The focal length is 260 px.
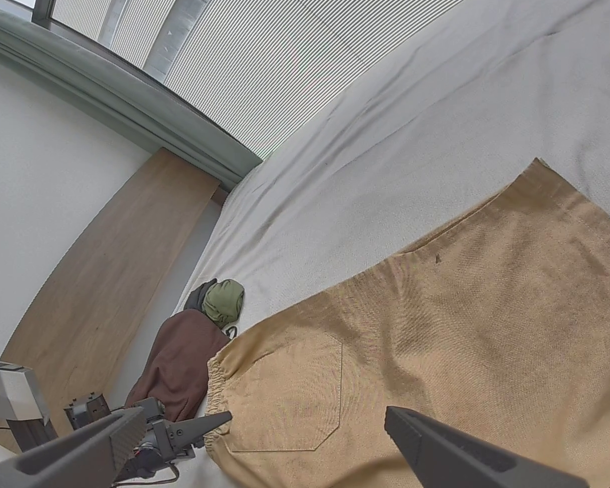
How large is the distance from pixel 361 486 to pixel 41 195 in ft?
4.485

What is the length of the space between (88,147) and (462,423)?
1.595 m

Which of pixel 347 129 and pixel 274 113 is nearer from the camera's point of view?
pixel 347 129

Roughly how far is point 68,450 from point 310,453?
0.637 ft

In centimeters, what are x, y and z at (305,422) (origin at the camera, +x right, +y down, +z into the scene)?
(0.5, 15.8, 19.9)

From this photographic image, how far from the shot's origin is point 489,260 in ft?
0.662

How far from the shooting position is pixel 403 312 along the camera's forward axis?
22.4 cm

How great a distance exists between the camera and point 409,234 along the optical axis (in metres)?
0.297

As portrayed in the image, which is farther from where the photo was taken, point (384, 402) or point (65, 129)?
point (65, 129)

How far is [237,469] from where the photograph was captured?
0.664ft

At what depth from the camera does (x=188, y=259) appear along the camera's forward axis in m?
1.072

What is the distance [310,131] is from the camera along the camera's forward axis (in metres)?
0.940

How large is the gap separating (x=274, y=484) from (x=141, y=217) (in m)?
1.143

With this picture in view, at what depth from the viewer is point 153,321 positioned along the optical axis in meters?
0.842

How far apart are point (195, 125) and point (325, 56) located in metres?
0.680

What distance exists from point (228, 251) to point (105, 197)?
29.22 inches

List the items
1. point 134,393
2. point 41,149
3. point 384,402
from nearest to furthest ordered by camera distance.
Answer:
point 384,402
point 134,393
point 41,149

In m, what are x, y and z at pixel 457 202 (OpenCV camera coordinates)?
(0.167, -0.048, 0.270)

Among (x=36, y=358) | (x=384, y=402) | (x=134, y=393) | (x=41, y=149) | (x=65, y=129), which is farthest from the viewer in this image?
(x=65, y=129)

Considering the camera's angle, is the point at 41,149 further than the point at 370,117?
Yes

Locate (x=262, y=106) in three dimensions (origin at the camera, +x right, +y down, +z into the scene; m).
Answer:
(-0.189, -0.675, 1.196)

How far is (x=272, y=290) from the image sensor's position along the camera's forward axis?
17.84 inches

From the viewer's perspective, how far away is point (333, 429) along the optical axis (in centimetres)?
18.0
